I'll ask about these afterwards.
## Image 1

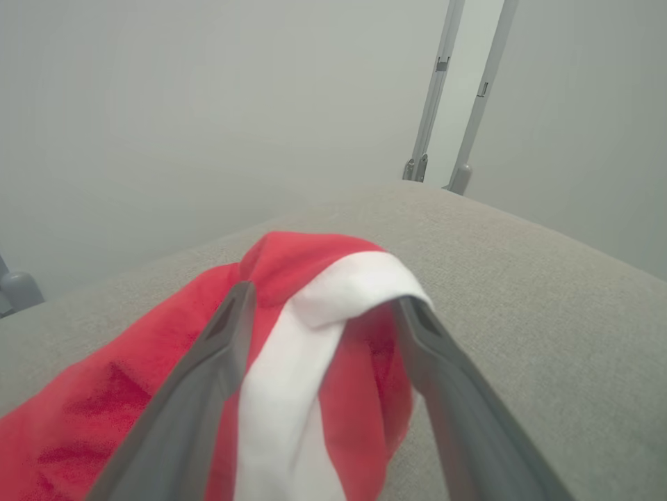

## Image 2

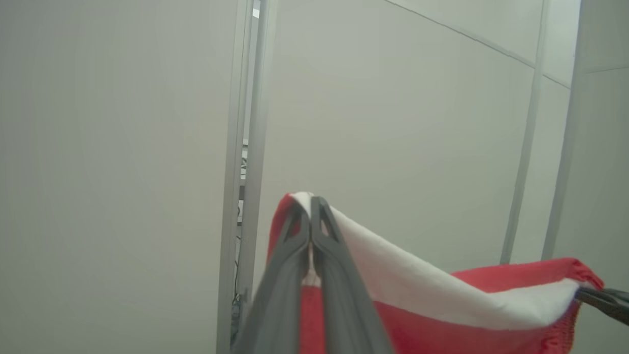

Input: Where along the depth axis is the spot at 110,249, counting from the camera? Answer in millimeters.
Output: 420
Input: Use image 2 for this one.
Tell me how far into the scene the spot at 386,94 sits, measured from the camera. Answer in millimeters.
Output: 612
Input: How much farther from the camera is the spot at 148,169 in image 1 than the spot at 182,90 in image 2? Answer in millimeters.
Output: 88
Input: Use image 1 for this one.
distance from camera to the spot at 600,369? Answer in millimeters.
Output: 269
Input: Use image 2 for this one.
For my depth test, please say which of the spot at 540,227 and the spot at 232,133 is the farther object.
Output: spot at 540,227
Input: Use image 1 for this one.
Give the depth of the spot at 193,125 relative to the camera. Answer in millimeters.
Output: 527
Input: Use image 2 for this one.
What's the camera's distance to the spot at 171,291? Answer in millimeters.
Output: 474
